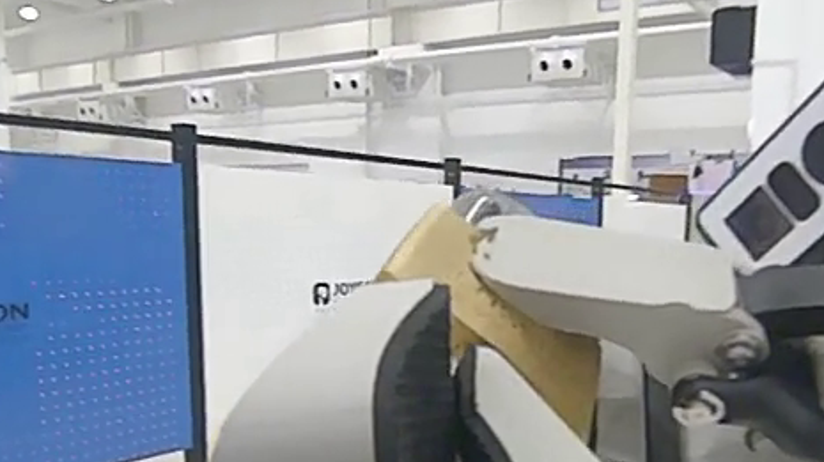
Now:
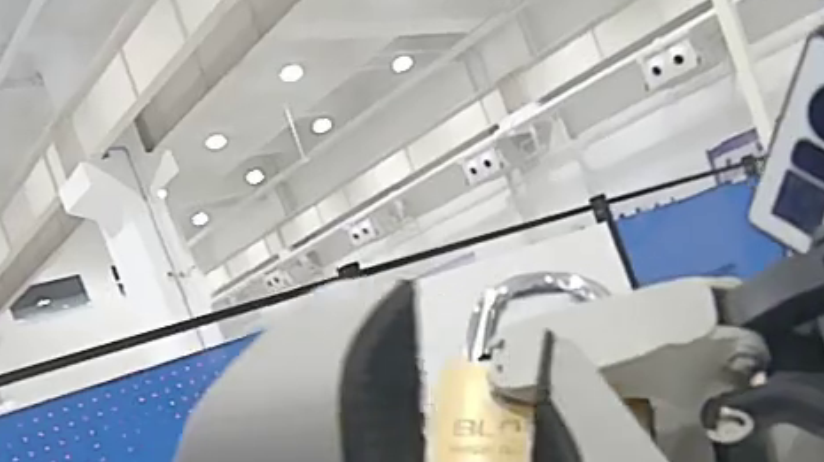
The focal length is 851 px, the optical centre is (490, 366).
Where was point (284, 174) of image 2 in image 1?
[139, 5]
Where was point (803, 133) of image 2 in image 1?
[790, 157]
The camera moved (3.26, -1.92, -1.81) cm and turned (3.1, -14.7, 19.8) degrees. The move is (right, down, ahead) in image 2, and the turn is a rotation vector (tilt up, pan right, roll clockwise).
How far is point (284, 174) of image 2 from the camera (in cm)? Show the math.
Same point in image 1: (139, 5)
Lens distortion: small
Without the rotation = (139, 5) rotated by (-3.1, 14.7, -19.8) degrees = (293, 174)
Parallax in x = 293 − 284 = 9 px, too small to triangulate
Estimated depth ≈ 887.9 cm
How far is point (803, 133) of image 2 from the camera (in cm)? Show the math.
Same point in image 1: (790, 157)
Lens distortion: small
Without the rotation = (790, 157) rotated by (-3.1, 14.7, -19.8) degrees = (958, 44)
Parallax in x = 958 − 803 = 155 px
Pixels from centre = 958 − 490 = 468 px
Depth = (focal length × move right − pixels from centre × move ahead) ÷ parallax = (851 × 3.26 − 468 × (-1.81)) ÷ 155 = (2774.26 − (-847.08)) ÷ 155 = 3621.34 ÷ 155 = 23.4 cm
